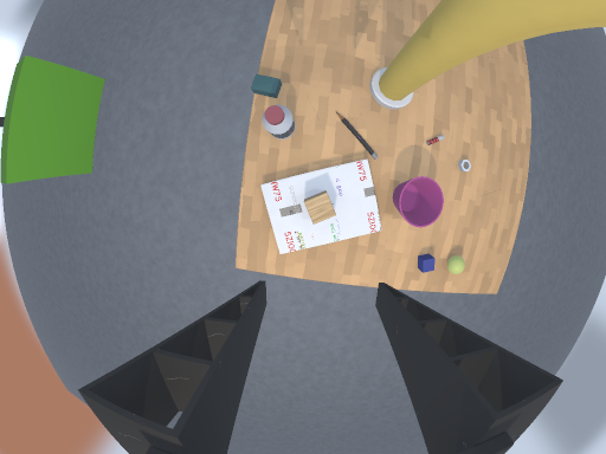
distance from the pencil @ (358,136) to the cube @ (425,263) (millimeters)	297
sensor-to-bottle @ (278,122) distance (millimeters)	336
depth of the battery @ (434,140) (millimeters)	415
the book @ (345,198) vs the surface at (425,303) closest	book @ (345,198)
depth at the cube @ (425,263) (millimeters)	457
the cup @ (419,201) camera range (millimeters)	452
